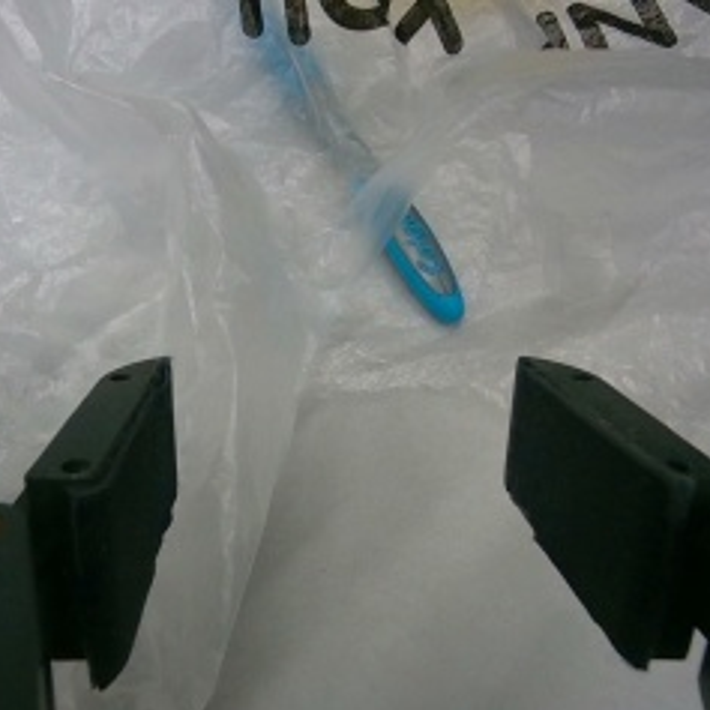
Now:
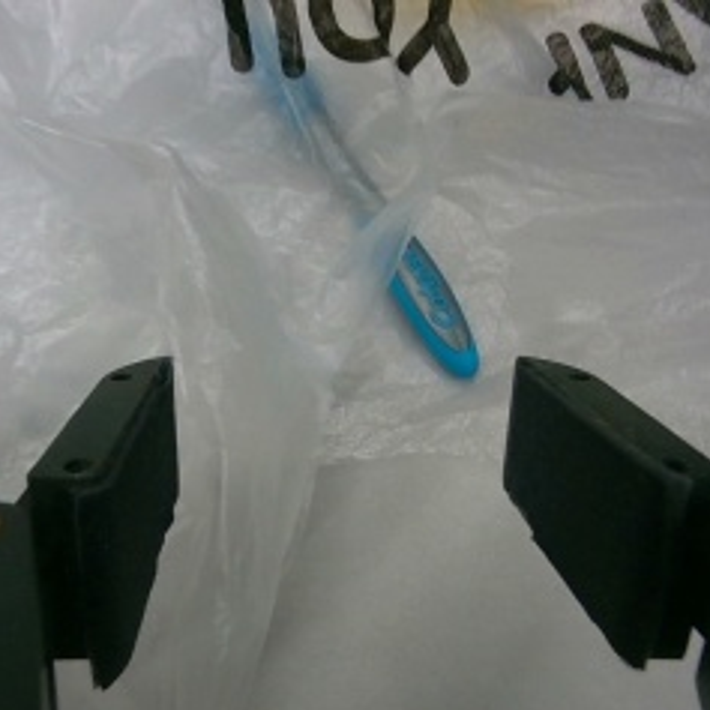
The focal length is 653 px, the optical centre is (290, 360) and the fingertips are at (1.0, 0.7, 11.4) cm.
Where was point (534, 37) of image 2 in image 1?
[525, 13]
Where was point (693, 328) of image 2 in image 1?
[665, 279]
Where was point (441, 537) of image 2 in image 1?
[428, 469]
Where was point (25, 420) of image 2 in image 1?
[37, 356]
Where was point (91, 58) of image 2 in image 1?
[113, 20]
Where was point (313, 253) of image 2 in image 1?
[316, 206]
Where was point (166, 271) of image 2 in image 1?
[176, 220]
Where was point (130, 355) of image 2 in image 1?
[139, 297]
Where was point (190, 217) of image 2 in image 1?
[205, 165]
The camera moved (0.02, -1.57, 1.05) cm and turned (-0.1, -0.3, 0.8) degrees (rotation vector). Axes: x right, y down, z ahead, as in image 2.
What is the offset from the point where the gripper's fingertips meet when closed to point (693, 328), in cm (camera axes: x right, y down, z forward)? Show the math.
Same point in image 1: (665, 279)
Lens distortion: small
Corrected for the turn = (665, 279) rotated by (0.1, 0.3, -0.8) degrees = (668, 272)
Shift in y = 272 − 328 = -56 px
Pixels from centre = 272 − 360 = -88 px
Depth = (focal length × move down − pixels from centre × move ahead) ÷ shift = (653 × (-1.57) − (-88) × 1.05) ÷ (-56) = (-1025.21 − (-92.4)) ÷ (-56) = -932.81 ÷ (-56) = 16.7 cm
Right of the camera = (x − centre x) × depth ÷ focal length = (693 − 290) × 16.7 ÷ 653 = 10.3 cm
Down from the camera = (y − centre y) × depth ÷ focal length = (328 − 360) × 16.7 ÷ 653 = -0.8 cm
From the fingertips = (right, down, depth) − fingertips = (10.3, -0.8, 16.7) − (1.0, 0.7, 11.4) = (9.3, -1.5, 5.3) cm
If I closed now, would that point be between the fingertips? no
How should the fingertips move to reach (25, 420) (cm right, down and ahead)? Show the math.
Same point in image 1: (37, 356)
Lens distortion: small
Corrected for the turn = (37, 356) rotated by (0.1, 0.3, -0.8) degrees = (41, 358)
Shift in y = 358 − 420 = -62 px
Pixels from centre = 358 − 360 = -2 px
Depth = (focal length × move down − pixels from centre × move ahead) ÷ shift = (653 × (-1.57) − (-2) × 1.05) ÷ (-62) = (-1025.21 − (-2.1)) ÷ (-62) = -1023.11 ÷ (-62) = 16.5 cm
Right of the camera = (x − centre x) × depth ÷ focal length = (25 − 290) × 16.5 ÷ 653 = -6.7 cm
Down from the camera = (y − centre y) × depth ÷ focal length = (420 − 360) × 16.5 ÷ 653 = 1.5 cm
From the fingertips = (right, down, depth) − fingertips = (-6.7, 1.5, 16.5) − (1.0, 0.7, 11.4) = (-7.7, 0.8, 5.1) cm
If I closed now, would that point be between the fingertips? no
